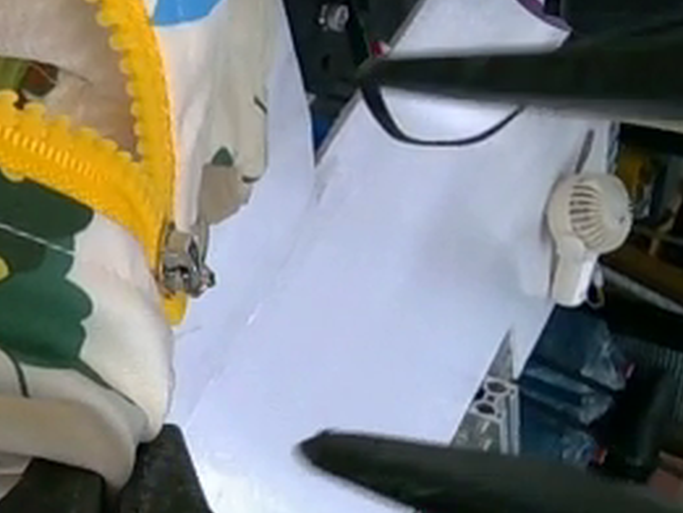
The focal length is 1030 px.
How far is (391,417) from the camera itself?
25.72 inches

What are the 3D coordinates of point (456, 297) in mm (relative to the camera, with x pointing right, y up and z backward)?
(74, -28, -704)

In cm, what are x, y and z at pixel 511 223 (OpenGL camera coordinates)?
(11.8, 2.2, -76.8)

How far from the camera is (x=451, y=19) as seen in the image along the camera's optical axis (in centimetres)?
55.9

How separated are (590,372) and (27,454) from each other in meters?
4.16

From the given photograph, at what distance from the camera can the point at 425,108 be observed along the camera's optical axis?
1.838 ft

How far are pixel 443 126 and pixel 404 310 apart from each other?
0.11 m

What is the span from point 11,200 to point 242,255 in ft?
1.03

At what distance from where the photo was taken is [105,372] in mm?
119

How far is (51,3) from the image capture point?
0.12 meters

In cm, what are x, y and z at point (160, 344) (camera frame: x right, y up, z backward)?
(-2.3, -1.1, -12.8)

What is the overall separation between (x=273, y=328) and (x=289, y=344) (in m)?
0.03

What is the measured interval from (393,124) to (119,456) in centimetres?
41.4

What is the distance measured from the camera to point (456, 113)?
60.2 cm

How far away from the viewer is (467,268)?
2.328ft

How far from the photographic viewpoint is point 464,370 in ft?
2.55

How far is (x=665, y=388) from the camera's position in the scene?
3991mm
